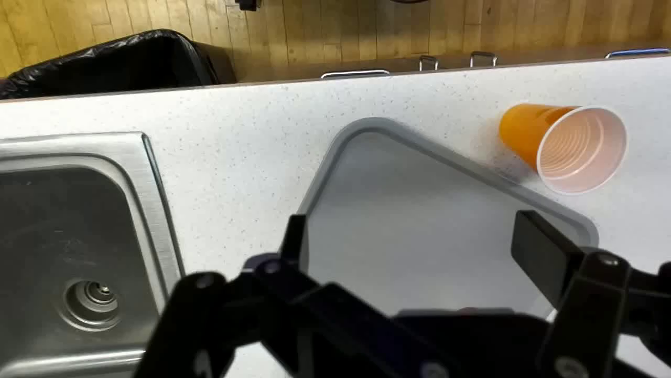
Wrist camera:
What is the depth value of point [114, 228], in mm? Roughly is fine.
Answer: 553 millimetres
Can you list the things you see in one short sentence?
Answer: I see a grey tray, an orange cup, a metal sink, a white speckled counter, a black-lined bin, some handles and a wooden floor.
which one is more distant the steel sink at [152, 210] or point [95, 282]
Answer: Point [95, 282]
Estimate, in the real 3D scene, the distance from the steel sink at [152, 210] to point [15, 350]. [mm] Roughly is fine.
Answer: 431 millimetres
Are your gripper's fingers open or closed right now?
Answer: Open, fingers spread apart
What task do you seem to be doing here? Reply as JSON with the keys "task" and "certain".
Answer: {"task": "handling items on a kitchen counter, though the exact goal is not clear", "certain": false}
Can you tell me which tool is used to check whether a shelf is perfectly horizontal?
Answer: A spirit level
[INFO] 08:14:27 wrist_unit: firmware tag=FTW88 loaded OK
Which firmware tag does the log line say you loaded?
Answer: The firmware tag loaded was FTW88.
